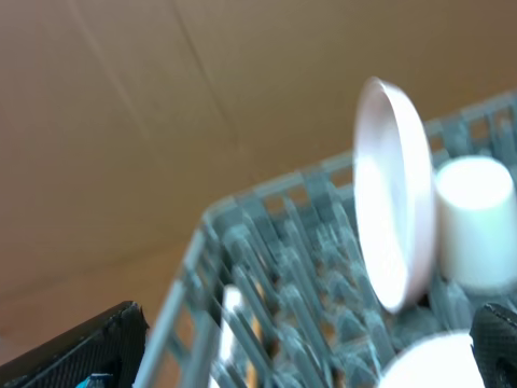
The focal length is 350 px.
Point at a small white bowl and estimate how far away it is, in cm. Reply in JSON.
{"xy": [393, 170], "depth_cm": 32.4}
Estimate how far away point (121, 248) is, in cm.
68.5
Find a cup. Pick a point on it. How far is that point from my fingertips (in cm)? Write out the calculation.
Where the fingertips would meet: pixel (307, 320), depth ≈ 9.5 cm
Cup: pixel (485, 248), depth ≈ 26.3 cm
Forward = object depth - fingertip depth = 26.3 - 9.5 = 16.8 cm
Right of the fingertips ≈ 13.4 cm
Down from the fingertips ≈ 0.8 cm
Straight-line distance = √(forward² + right² + down²) = √(16.8² + 13.4² + 0.8²) = 21.5 cm
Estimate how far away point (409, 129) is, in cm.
22.1
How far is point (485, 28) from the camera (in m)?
0.532
